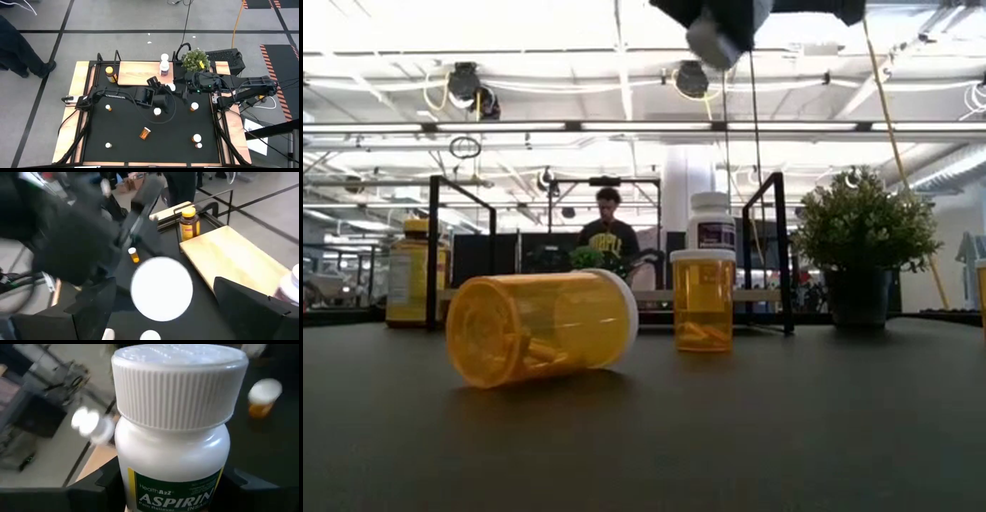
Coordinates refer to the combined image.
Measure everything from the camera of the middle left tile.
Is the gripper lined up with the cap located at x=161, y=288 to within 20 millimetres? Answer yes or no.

yes

